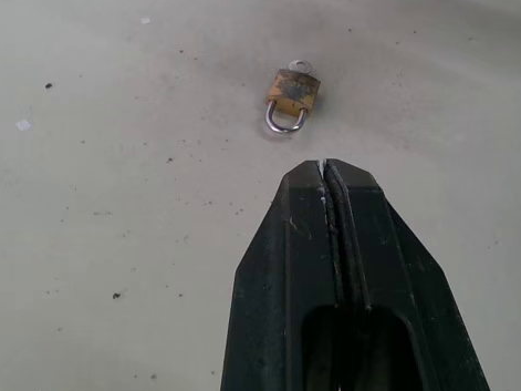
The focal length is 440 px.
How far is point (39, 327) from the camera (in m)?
0.14
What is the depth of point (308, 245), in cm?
6.8
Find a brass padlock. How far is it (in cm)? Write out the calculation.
Location: (294, 89)
Endpoints: (269, 89), (312, 104)
Size in pixels = sqrt((312 - 269)**2 + (104 - 89)**2) = 46 px
Physical size ~ 2.3 cm
Depth = focal length * physical size / size in pixels = 440 * 2.3 / 46 = 22.0 cm
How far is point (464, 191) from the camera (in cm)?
20.6
